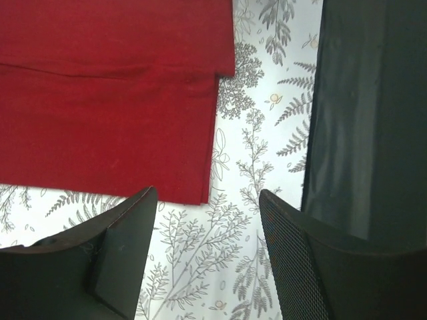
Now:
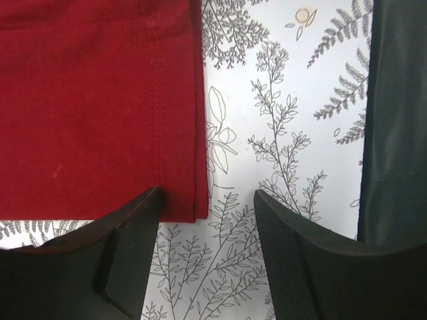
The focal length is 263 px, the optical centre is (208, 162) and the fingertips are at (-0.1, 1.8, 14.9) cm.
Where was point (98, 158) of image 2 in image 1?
[143, 158]
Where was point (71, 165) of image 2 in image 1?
[125, 160]
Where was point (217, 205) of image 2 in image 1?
[212, 200]
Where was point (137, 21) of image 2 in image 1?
[183, 85]
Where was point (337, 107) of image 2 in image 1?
[290, 150]
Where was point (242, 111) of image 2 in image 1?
[235, 145]
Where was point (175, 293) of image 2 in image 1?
[176, 257]
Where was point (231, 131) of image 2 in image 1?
[227, 155]
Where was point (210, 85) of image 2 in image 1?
[218, 127]
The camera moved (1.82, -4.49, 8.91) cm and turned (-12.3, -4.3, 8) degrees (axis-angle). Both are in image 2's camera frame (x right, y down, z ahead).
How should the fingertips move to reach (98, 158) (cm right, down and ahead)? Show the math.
In image 1: (143, 158)
Lens distortion: small
Without the rotation = (143, 158) rotated by (12.3, 4.3, -8) degrees = (158, 109)
Shift in x = 158 - 98 = 60 px
Pixels from centre = 158 - 208 = -50 px
Depth = (focal length * move right - pixels from centre * move ahead) / shift = (263 * 1.82 - (-50) * 8.91) / 60 = (478.66 - (-445.5)) / 60 = 924.16 / 60 = 15.4 cm
Right of the camera = (x - centre x) * depth / focal length = (98 - 208) * 15.4 / 263 = -6.4 cm
Down from the camera = (y - centre y) * depth / focal length = (158 - 162) * 15.4 / 263 = -0.2 cm
From the fingertips = (right, down, depth) - fingertips = (-6.4, -0.2, 15.4) - (-0.1, 1.8, 14.9) = (-6.3, -2.0, 0.5) cm
Between the fingers? no
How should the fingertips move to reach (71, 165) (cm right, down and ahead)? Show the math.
In image 1: (125, 160)
Lens distortion: small
Without the rotation = (125, 160) rotated by (12.3, 4.3, -8) degrees = (141, 114)
Shift in x = 141 - 71 = 70 px
Pixels from centre = 141 - 208 = -67 px
Depth = (focal length * move right - pixels from centre * move ahead) / shift = (263 * 1.82 - (-67) * 8.91) / 70 = (478.66 - (-596.97)) / 70 = 1075.63 / 70 = 15.4 cm
Right of the camera = (x - centre x) * depth / focal length = (71 - 208) * 15.4 / 263 = -8.0 cm
Down from the camera = (y - centre y) * depth / focal length = (165 - 162) * 15.4 / 263 = 0.2 cm
From the fingertips = (right, down, depth) - fingertips = (-8.0, 0.2, 15.4) - (-0.1, 1.8, 14.9) = (-7.9, -1.6, 0.5) cm
Between the fingers? no
